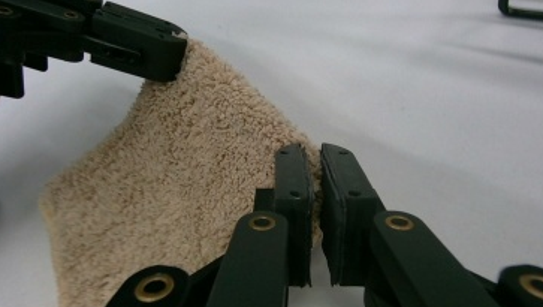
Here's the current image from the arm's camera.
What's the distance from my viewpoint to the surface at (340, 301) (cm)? 11.7
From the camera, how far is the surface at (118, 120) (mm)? 224
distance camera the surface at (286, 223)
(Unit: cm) 6.8
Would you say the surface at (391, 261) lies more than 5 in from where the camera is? No
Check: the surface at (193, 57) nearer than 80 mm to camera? No
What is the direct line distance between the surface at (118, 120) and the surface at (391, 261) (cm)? 21.1
